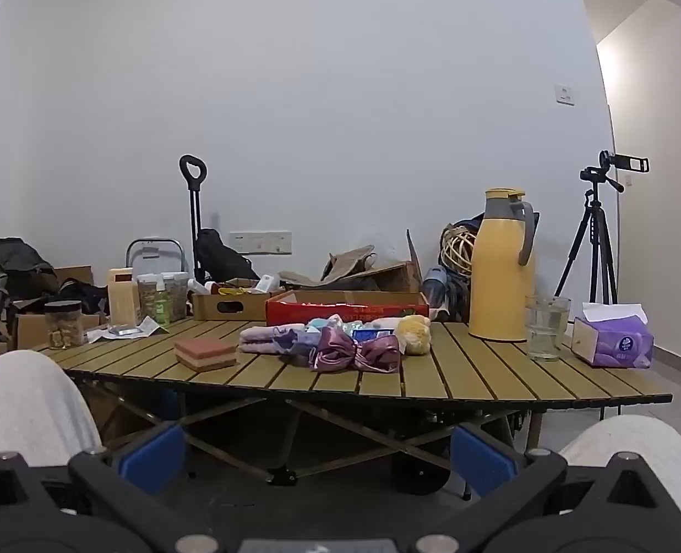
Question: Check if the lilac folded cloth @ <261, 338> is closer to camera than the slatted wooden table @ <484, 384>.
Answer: No

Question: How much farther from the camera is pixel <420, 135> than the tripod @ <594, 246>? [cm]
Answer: 31.2 centimetres.

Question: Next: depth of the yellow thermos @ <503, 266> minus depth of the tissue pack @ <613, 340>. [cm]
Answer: My estimate is 20.0 centimetres.

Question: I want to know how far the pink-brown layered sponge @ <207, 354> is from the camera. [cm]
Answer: Its depth is about 59.3 centimetres.

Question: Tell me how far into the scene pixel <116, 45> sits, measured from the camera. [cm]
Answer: Looks like 160.5 centimetres.

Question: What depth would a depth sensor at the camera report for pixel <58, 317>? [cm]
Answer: Around 68.4 centimetres.

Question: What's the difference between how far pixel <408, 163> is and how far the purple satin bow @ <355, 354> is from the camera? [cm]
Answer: 94.9 centimetres, approximately.

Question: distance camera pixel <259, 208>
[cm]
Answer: Around 160.9 centimetres.

